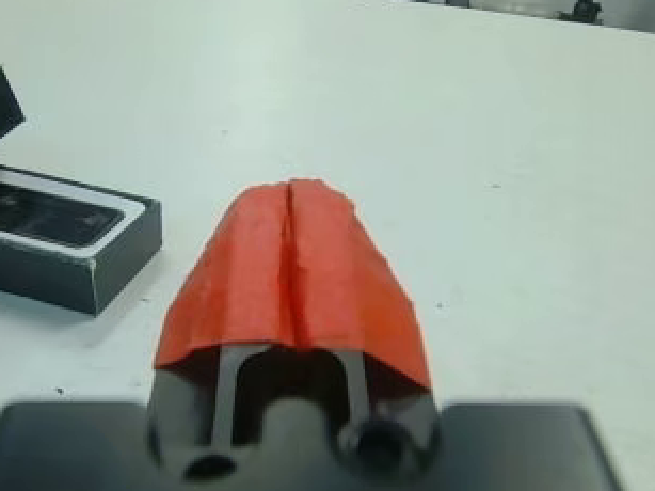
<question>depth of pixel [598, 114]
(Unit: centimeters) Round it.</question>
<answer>41 cm.</answer>
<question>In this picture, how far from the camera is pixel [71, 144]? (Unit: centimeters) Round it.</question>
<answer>32 cm.</answer>
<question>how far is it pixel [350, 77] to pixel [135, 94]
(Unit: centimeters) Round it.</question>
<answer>14 cm.</answer>
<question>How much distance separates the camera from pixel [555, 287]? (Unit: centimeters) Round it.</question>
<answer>25 cm.</answer>
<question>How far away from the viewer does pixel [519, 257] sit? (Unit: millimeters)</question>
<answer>265 mm.</answer>
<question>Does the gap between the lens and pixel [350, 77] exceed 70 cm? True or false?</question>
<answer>False.</answer>
